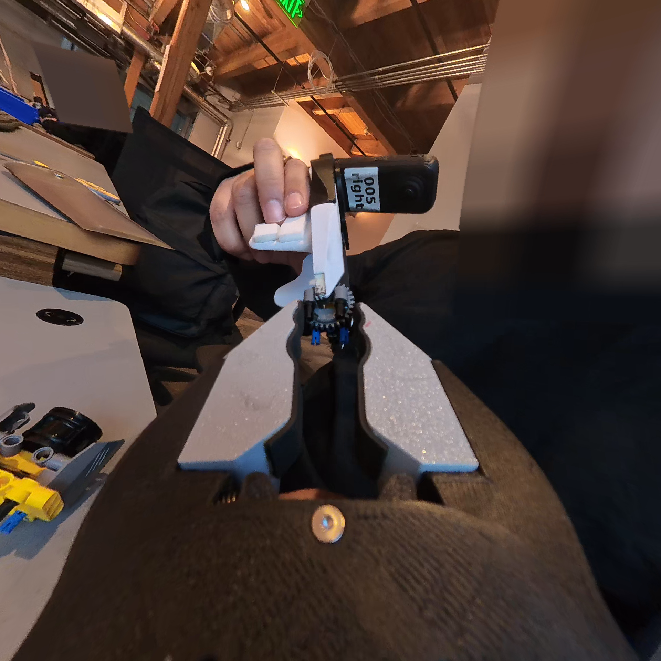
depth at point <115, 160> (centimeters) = 198
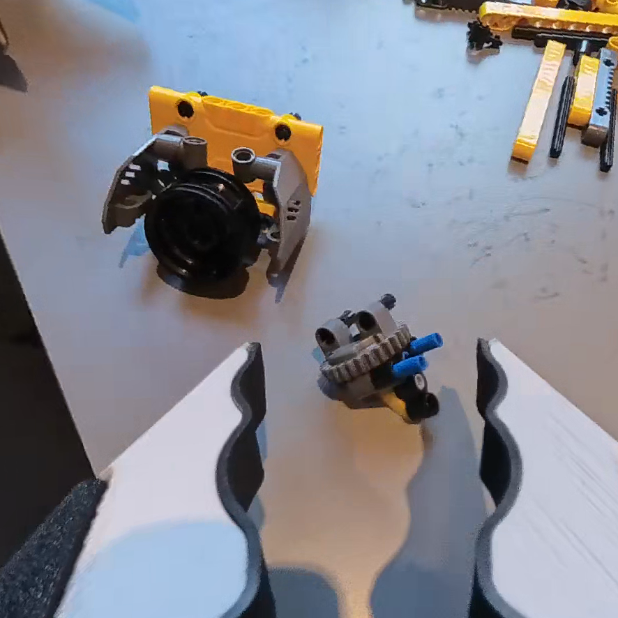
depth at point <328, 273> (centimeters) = 20
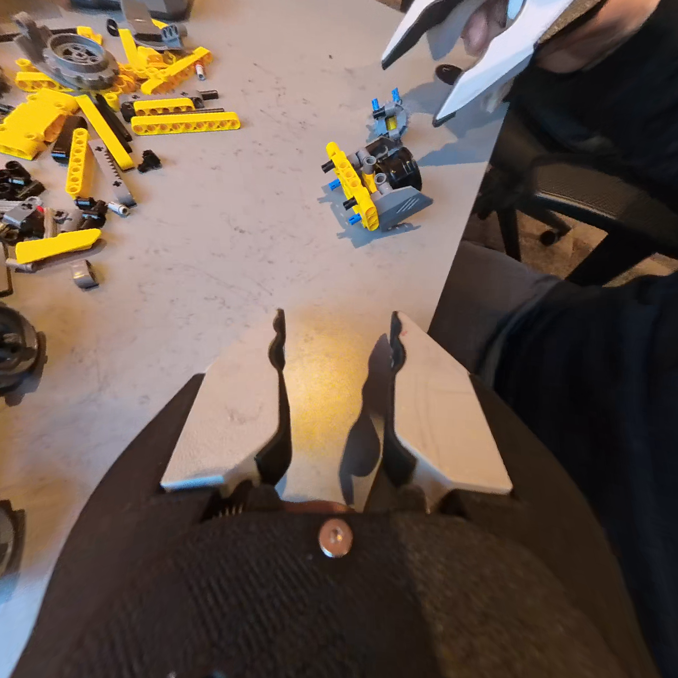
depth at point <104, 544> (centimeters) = 5
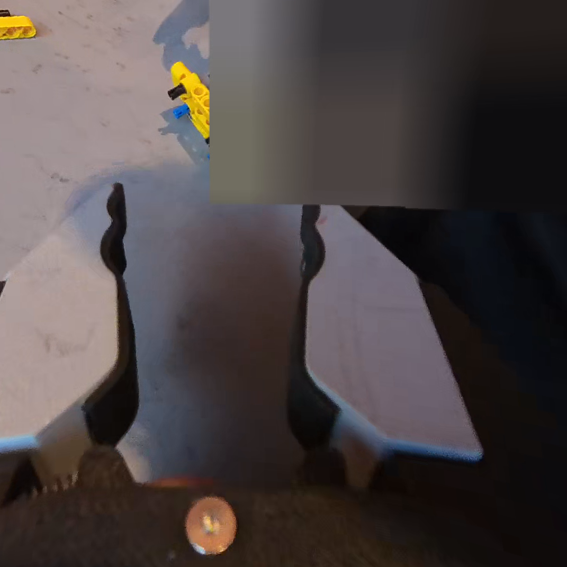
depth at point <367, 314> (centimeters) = 9
